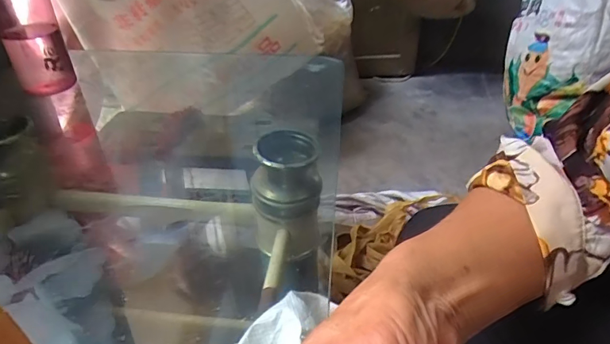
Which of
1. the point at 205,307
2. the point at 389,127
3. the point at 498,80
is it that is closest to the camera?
the point at 205,307

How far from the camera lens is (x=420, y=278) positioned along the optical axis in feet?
0.764

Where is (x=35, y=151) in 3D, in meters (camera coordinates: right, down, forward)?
(-0.320, -0.025, 0.522)

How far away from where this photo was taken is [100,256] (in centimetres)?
34.6

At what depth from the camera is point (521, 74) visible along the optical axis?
123.7cm

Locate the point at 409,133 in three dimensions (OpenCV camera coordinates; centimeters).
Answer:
(32.9, -12.0, 138.8)

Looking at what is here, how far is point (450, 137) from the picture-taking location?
1386 millimetres

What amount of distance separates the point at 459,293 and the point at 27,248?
325 millimetres

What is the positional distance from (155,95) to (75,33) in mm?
199

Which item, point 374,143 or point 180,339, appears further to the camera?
point 374,143

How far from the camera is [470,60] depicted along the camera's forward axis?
1.894 meters

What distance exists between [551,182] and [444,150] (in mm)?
1073

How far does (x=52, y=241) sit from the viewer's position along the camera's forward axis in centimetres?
35.8

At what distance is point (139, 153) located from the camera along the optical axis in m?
0.679

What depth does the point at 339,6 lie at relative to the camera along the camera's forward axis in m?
1.391

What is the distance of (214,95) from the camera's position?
1.089m

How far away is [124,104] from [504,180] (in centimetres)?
92.4

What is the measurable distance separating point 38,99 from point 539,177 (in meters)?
0.570

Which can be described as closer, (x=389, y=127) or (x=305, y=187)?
(x=305, y=187)

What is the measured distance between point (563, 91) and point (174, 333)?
1.113 metres

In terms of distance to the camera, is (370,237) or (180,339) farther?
(370,237)

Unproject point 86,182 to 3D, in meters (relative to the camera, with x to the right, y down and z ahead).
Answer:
(-0.338, 0.016, 0.681)

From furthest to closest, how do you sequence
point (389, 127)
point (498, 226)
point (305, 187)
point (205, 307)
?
1. point (389, 127)
2. point (205, 307)
3. point (305, 187)
4. point (498, 226)
